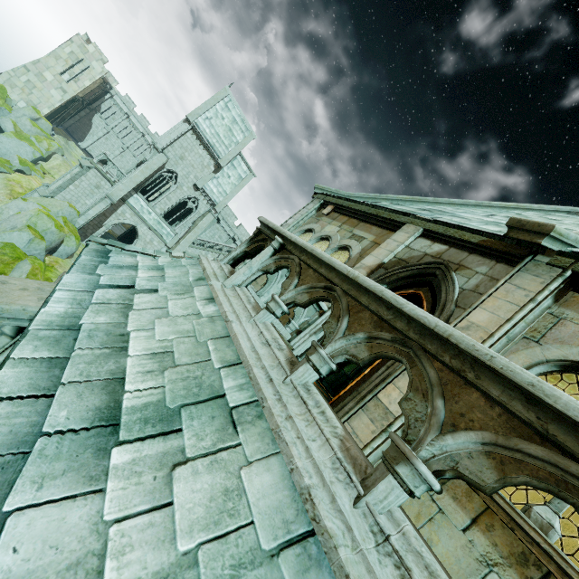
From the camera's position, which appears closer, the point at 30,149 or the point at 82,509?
the point at 82,509

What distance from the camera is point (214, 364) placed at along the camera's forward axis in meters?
2.43

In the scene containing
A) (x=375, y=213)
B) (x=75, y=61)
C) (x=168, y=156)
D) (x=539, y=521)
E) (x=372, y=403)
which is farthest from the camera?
(x=75, y=61)

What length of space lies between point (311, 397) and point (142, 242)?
107 ft

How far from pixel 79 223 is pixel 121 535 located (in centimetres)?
2883

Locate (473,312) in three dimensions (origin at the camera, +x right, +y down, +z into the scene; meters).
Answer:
(2.75, 0.34, 4.32)

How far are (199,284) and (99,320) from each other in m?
1.29

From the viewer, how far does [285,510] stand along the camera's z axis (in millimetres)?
1440

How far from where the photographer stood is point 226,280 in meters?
3.97

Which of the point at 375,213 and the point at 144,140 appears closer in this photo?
the point at 375,213

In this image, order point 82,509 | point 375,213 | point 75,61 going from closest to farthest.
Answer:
point 82,509
point 375,213
point 75,61

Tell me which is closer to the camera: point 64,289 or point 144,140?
point 64,289

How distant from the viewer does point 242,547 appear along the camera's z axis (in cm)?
130

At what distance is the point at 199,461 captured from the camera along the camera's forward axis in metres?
1.65

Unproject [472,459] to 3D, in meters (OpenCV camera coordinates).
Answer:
(0.92, 0.85, 1.45)

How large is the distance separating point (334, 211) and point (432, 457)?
27.5 ft

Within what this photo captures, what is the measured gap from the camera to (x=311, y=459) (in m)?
1.71

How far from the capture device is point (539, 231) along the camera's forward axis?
4070 millimetres

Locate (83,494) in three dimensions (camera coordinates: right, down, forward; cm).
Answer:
(-102, 102, 144)

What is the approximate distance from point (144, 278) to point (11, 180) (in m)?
37.2

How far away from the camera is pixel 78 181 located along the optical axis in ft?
88.8

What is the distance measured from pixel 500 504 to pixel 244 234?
41448 millimetres

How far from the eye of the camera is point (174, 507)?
56.4 inches
